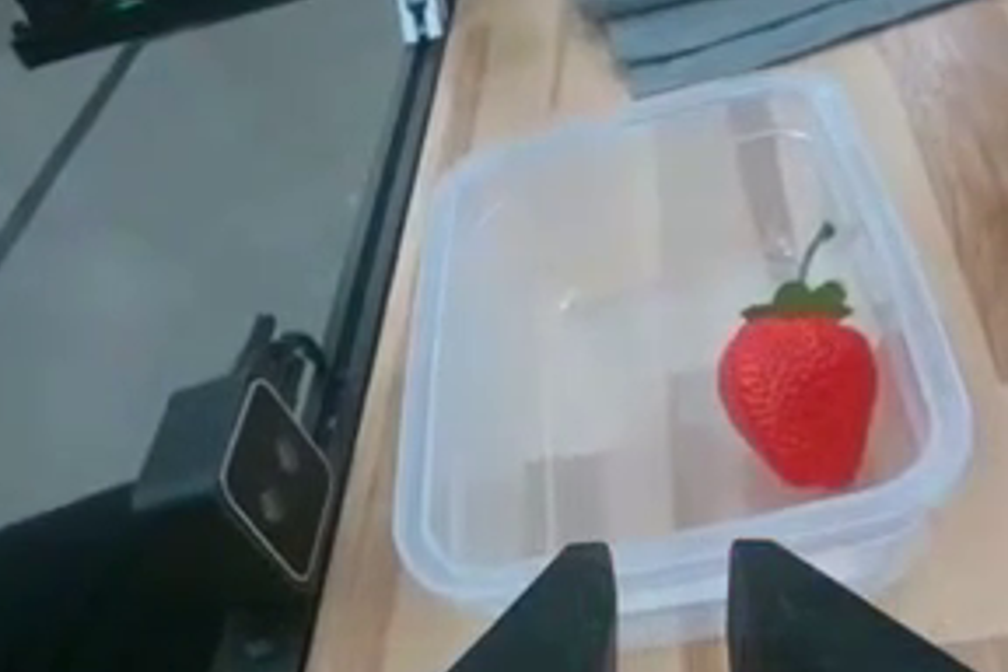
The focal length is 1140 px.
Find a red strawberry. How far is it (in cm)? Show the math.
Position in the image: (803, 393)
Endpoints: (718, 394), (871, 343)
Span in the image = √((871 − 718)² + (394 − 343)²) = 161 px
Real span ≈ 3.8 cm
Depth = focal length × real span ÷ span in the image = 1140 × 3.8 ÷ 161 = 26.9 cm
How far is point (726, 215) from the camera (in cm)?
35.9
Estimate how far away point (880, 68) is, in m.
0.420
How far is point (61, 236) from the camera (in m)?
2.487
